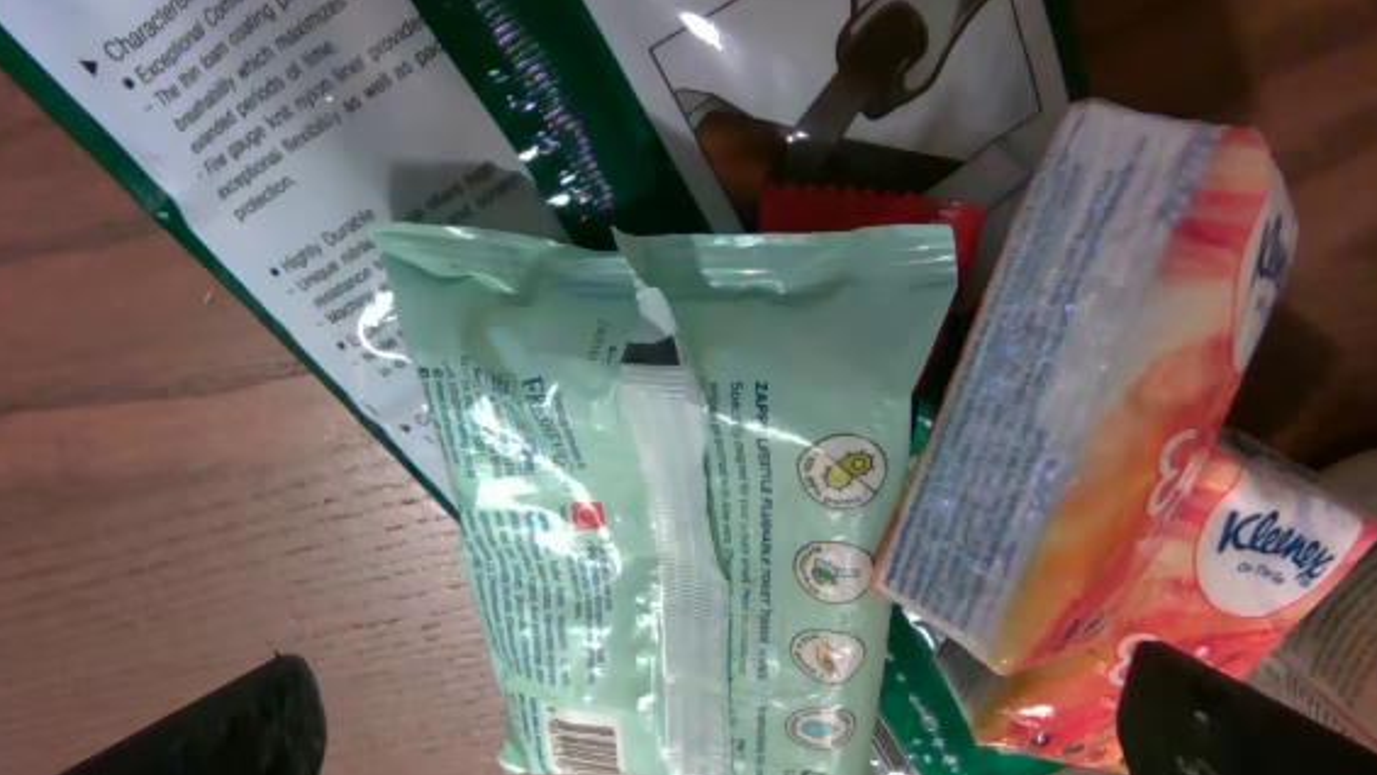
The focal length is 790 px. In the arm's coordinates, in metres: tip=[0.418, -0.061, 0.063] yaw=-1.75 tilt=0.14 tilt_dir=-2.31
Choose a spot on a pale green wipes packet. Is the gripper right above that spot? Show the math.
Pale green wipes packet: at (693, 505)
Going straight down, the gripper lands at: (680, 544)
Gap right in the image ≈ 0.002 m
Gap up in the image ≈ 0.007 m
Image right, in the arm's axes = (cos(yaw), sin(yaw)) = (cos(-1.75), sin(-1.75)) = (-0.178, -0.984)
Image up, in the arm's axes = (-sin(yaw), cos(yaw)) = (0.984, -0.178)
Move = gap right × image right + gap up × image up = 0.002 × (-0.178, -0.984) + 0.007 × (0.984, -0.178) = (0.007, -0.003) m
Goal = tip + move = (0.418, -0.061) + (0.007, -0.003) = (0.425, -0.064) m
Distance to move = √(0.007² + (-0.003)²) = 0.008 m
Lined up (within 0.02 m)? 0.008 < 0.02, so yes
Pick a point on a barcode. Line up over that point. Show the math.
Barcode: at (583, 742)
Going straight down, the gripper lands at: (680, 544)
Gap right in the image ≈ -0.020 m
Gap up in the image ≈ -0.054 m
Image right, in the arm's axes = (cos(yaw), sin(yaw)) = (cos(-1.75), sin(-1.75)) = (-0.178, -0.984)
Image up, in the arm's axes = (-sin(yaw), cos(yaw)) = (0.984, -0.178)
Move = gap right × image right + gap up × image up = -0.020 × (-0.178, -0.984) + (-0.054) × (0.984, -0.178) = (-0.050, 0.029) m
Goal = tip + move = (0.418, -0.061) + (-0.050, 0.029) = (0.368, -0.032) m
Distance to move = √((-0.050)² + 0.029²) = 0.058 m
Lined up before the move (within 0.02 m)? 0.058 ≥ 0.02, so no
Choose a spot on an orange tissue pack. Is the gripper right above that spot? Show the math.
Orange tissue pack: at (1102, 459)
Going straight down, the gripper lands at: (680, 544)
Gap right in the image ≈ 0.052 m
Gap up in the image ≈ 0.025 m
Image right, in the arm's axes = (cos(yaw), sin(yaw)) = (cos(-1.75), sin(-1.75)) = (-0.178, -0.984)
Image up, in the arm's axes = (-sin(yaw), cos(yaw)) = (0.984, -0.178)
Move = gap right × image right + gap up × image up = 0.052 × (-0.178, -0.984) + 0.025 × (0.984, -0.178) = (0.015, -0.056) m
Goal = tip + move = (0.418, -0.061) + (0.015, -0.056) = (0.433, -0.117) m
Distance to move = √(0.015² + (-0.056)²) = 0.058 m
Lined up (within 0.02 m)? 0.058 ≥ 0.02, so no
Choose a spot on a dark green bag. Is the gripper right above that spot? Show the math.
Dark green bag: at (422, 142)
Going straight down, the gripper lands at: (680, 544)
Gap right in the image ≈ -0.036 m
Gap up in the image ≈ 0.057 m
Image right, in the arm's axes = (cos(yaw), sin(yaw)) = (cos(-1.75), sin(-1.75)) = (-0.178, -0.984)
Image up, in the arm's axes = (-sin(yaw), cos(yaw)) = (0.984, -0.178)
Move = gap right × image right + gap up × image up = -0.036 × (-0.178, -0.984) + 0.057 × (0.984, -0.178) = (0.062, 0.025) m
Goal = tip + move = (0.418, -0.061) + (0.062, 0.025) = (0.480, -0.036) m
Distance to move = √(0.062² + 0.025²) = 0.067 m
Lined up (within 0.02 m)? 0.067 ≥ 0.02, so no
